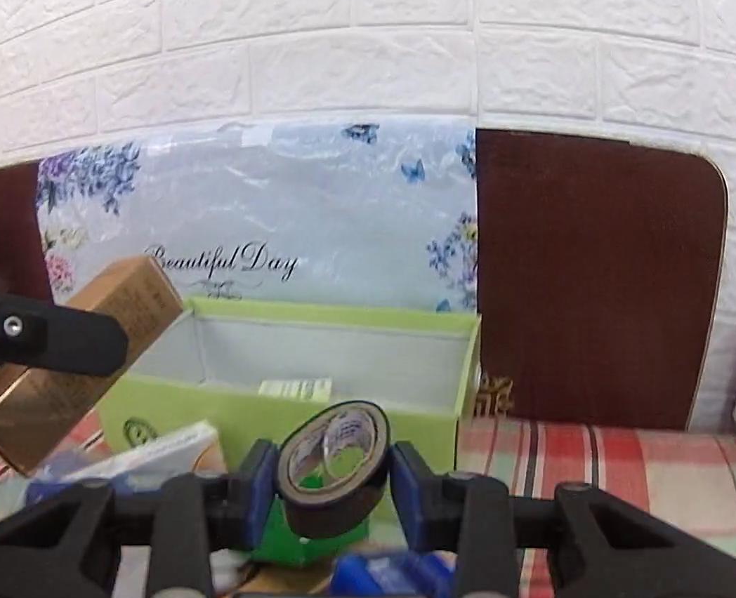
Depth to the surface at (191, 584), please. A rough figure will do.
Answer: 6cm
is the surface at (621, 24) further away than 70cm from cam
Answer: No
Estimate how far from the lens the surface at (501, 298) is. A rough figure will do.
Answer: 42cm
